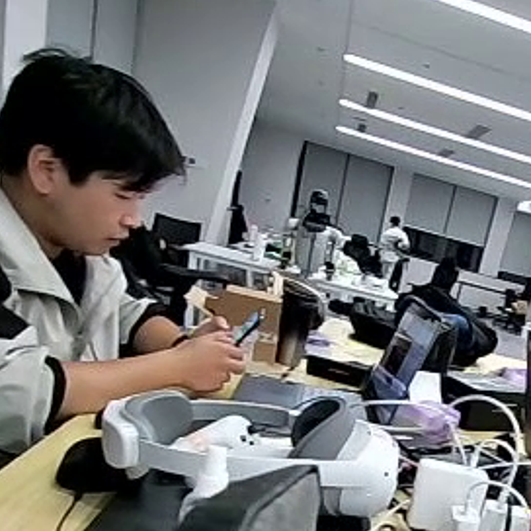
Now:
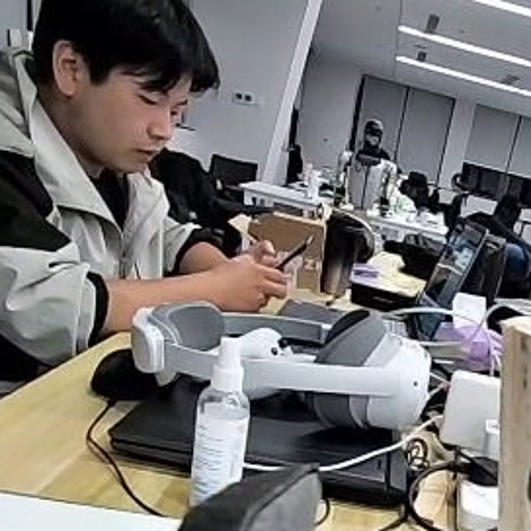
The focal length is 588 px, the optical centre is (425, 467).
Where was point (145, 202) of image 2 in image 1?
[102, 280]
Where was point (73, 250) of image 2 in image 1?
[31, 334]
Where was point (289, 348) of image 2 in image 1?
[258, 434]
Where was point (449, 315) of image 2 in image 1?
[408, 395]
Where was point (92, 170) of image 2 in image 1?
[52, 252]
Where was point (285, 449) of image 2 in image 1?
out of view
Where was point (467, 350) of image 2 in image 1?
[424, 426]
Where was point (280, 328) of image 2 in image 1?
[248, 415]
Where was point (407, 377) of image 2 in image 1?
[378, 468]
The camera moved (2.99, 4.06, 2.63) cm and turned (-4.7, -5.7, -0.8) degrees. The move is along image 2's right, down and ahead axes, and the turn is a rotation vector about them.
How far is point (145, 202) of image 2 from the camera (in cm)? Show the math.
Same point in image 1: (102, 280)
Lens distortion: small
Corrected for the turn = (102, 280) rotated by (4.7, 5.7, 0.8) degrees = (169, 232)
Disparity in y = 232 - 202 = 30 px
Pixels from centre = 232 - 467 = -235 px
Depth = (focal length × move down - pixels from centre × move ahead) / disparity = (588 × 4.06 - (-235) × 2.63) / 30 = (2387.28 - (-618.05)) / 30 = 3005.33 / 30 = 100.2 cm
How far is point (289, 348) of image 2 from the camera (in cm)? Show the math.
Same point in image 1: (258, 434)
Lens distortion: small
Corrected for the turn = (258, 434) rotated by (4.7, 5.7, 0.8) degrees = (319, 385)
Disparity in y = 385 - 348 = 37 px
Pixels from centre = 385 - 467 = -82 px
Depth = (focal length × move down - pixels from centre × move ahead) / disparity = (588 × 4.06 - (-82) × 2.63) / 37 = (2387.28 - (-215.66)) / 37 = 2602.94 / 37 = 70.3 cm
